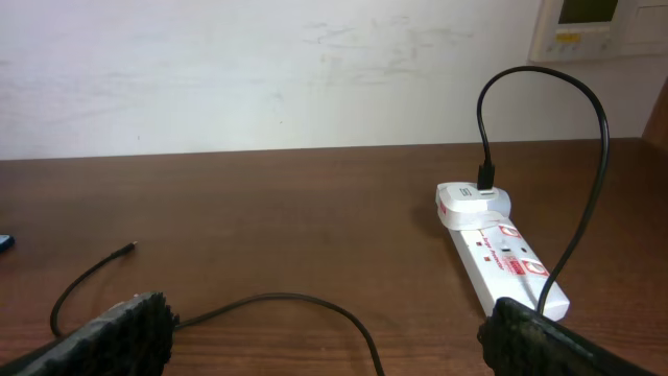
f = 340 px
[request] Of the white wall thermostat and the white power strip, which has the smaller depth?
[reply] The white power strip.
